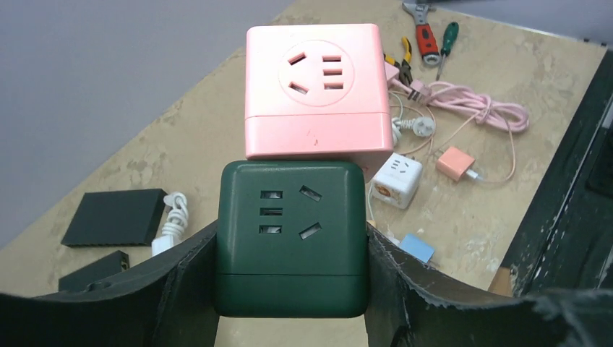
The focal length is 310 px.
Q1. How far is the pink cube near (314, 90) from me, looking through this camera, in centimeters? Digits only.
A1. 12.4

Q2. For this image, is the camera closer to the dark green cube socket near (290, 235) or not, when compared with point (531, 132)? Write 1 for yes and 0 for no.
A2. 1

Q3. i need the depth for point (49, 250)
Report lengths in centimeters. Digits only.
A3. 54.5

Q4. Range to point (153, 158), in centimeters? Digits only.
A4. 62.4

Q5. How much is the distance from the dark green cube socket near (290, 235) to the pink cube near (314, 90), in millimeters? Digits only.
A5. 57

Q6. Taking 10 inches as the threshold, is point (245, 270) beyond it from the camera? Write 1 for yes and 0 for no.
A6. 0

